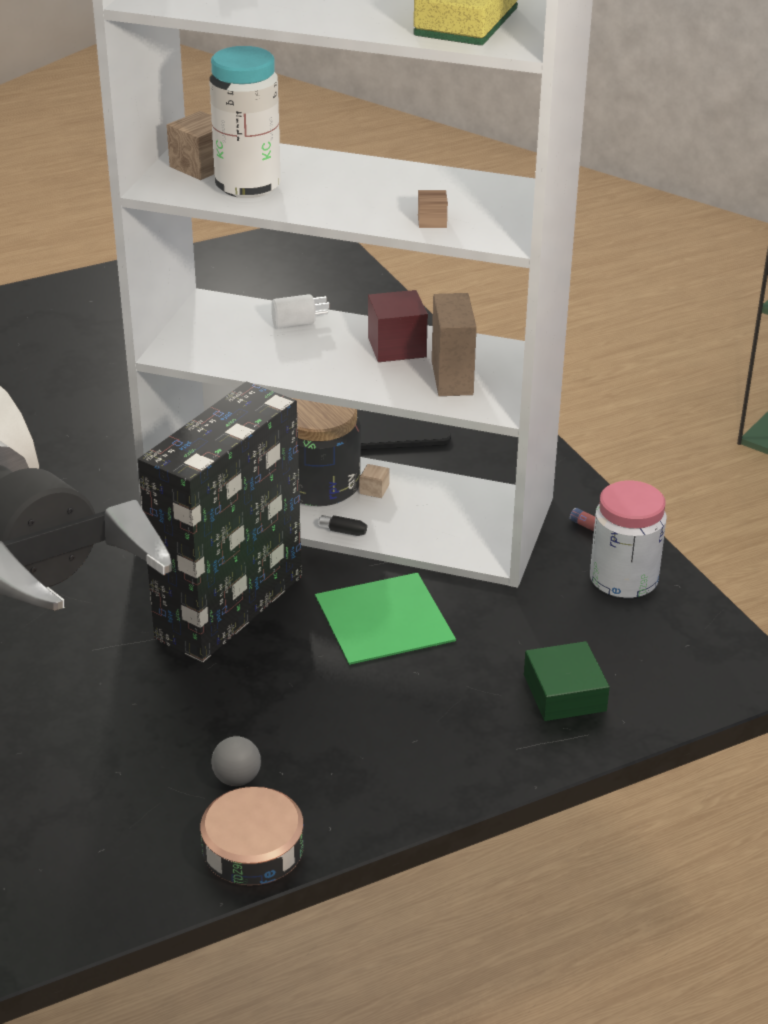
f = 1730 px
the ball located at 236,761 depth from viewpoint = 148 cm
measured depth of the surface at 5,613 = 170 cm
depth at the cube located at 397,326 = 170 cm
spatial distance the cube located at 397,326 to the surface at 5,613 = 48 cm
